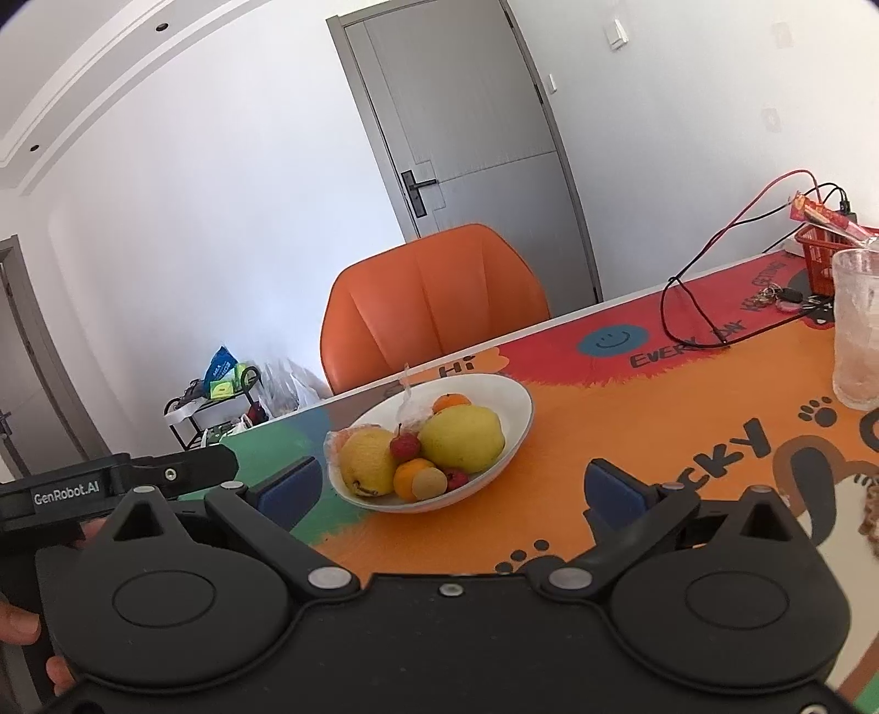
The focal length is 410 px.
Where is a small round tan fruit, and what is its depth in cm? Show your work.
Position in the image: (428, 484)
Edges: (411, 488), (447, 478)
Apparent size = √((447 − 411)² + (488 − 478)²) = 37 px
Real size ≈ 2.9 cm
Distance = focal length × real size / apparent size = 410 × 2.9 / 37 = 32.1 cm
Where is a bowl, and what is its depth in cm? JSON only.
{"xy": [499, 392], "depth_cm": 41.7}
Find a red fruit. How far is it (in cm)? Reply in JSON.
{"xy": [404, 447], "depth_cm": 33.6}
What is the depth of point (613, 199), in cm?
149.7
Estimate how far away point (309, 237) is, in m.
1.863
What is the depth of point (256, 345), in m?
2.036
